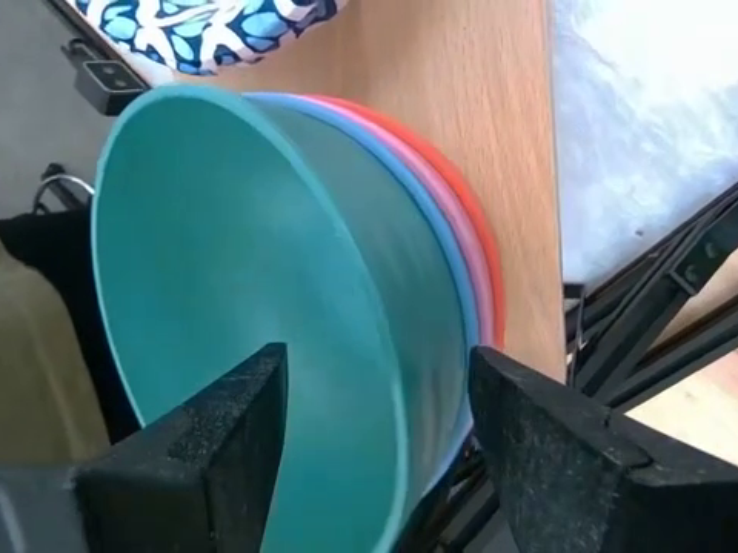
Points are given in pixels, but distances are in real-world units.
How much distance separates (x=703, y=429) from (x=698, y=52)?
23.9 centimetres

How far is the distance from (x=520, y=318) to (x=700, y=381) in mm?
183

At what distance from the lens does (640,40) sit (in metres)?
0.313

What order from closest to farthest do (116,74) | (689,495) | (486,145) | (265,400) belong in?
1. (689,495)
2. (265,400)
3. (486,145)
4. (116,74)

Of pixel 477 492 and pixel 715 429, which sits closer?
pixel 477 492

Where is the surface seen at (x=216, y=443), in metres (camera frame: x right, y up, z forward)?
(-0.020, -0.021, 0.061)

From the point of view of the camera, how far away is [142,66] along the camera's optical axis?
0.436m

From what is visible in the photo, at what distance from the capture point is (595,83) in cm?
32.9

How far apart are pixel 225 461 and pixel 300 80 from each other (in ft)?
0.708

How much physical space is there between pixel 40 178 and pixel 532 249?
215.0 centimetres

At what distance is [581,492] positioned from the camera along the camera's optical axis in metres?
0.066

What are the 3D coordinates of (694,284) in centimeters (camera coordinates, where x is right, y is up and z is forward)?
(17.3, -0.5, 27.7)

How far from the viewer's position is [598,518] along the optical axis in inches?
2.46

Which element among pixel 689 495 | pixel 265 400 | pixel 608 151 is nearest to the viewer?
pixel 689 495

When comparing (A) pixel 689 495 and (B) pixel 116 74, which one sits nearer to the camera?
(A) pixel 689 495

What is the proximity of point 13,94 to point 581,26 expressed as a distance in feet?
6.967

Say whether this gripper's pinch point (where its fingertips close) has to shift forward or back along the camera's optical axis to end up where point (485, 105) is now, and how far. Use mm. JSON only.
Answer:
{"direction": "forward", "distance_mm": 103}

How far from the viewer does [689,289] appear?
27.5 cm

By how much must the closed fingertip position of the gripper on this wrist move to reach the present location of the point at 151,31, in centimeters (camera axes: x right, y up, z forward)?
(-9.2, 12.0, 8.7)

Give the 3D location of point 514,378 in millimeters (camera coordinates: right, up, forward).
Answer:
(24, -17, 85)

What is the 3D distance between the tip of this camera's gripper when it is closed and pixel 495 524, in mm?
181

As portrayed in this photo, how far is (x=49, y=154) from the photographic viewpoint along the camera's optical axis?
1772mm

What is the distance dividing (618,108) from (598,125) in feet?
0.047

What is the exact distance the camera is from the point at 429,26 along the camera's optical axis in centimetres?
21.2

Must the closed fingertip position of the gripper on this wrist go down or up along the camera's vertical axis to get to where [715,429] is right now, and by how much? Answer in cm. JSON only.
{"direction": "down", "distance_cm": 8.2}

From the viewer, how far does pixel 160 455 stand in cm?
5.8
